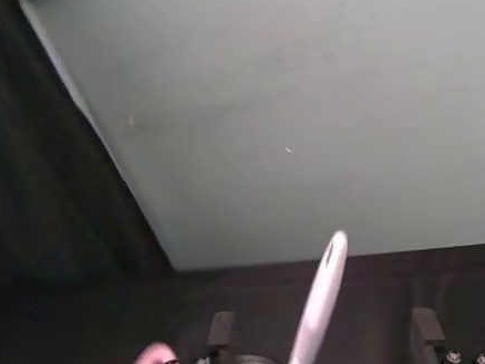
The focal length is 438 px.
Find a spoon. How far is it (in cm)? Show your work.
Location: (319, 295)
Endpoints: (299, 323), (324, 332)
Span in pixels = sqrt((324 - 299)^2 + (332 - 323)^2) = 27 px
True span ≈ 1.2 cm
Depth = focal length * true span / span in pixels = 438 * 1.2 / 27 = 19.5 cm
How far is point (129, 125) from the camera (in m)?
0.928
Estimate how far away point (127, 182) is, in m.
1.002
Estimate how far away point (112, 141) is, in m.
0.964
